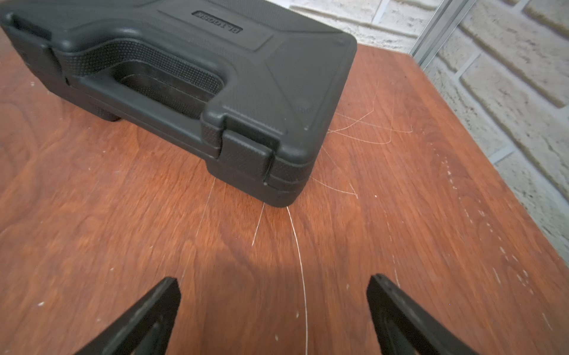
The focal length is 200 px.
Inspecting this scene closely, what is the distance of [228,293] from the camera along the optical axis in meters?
0.121

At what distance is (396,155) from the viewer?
0.723 ft

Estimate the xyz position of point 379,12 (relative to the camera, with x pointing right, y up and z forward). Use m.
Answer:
(0.189, 0.273, 0.359)

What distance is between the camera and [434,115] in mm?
278

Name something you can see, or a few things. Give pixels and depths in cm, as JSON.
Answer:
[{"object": "closed black case", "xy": [190, 77], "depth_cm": 14.4}]

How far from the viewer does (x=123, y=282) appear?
115 millimetres

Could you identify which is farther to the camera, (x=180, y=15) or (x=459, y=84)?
(x=459, y=84)

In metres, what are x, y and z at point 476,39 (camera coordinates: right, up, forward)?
(0.323, 0.203, 0.318)

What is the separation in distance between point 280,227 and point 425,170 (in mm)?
178

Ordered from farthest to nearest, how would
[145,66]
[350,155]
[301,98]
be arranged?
[350,155] → [145,66] → [301,98]

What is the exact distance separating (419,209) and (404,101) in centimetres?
17.1

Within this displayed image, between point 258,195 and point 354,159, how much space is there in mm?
117

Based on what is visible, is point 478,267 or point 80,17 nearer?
point 80,17

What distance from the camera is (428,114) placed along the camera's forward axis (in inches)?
10.88

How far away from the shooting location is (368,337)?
122mm

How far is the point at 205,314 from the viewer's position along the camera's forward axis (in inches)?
4.44

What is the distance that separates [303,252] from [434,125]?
256mm

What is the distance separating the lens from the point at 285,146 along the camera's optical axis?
10.6 centimetres
